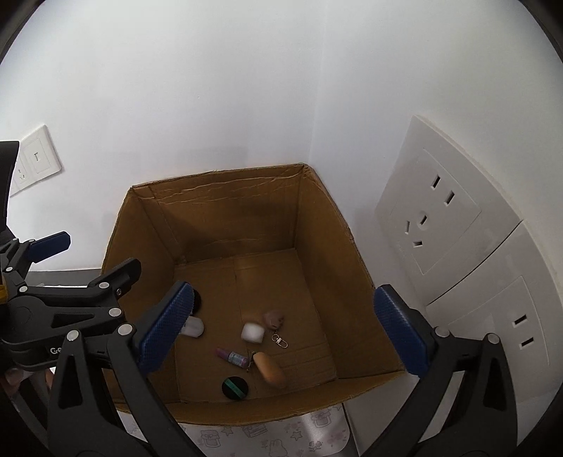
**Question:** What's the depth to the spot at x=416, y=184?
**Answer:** 4.3 in

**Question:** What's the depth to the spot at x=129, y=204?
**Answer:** 9.9 in

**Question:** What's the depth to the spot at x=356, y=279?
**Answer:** 8.1 in

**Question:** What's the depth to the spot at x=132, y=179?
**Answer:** 10.3 in

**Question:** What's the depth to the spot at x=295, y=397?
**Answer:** 8.1 in

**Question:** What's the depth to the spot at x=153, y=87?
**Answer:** 7.1 in

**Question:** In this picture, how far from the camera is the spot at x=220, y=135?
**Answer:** 10.0 in

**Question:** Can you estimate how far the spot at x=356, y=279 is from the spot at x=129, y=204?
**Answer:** 12.1 in

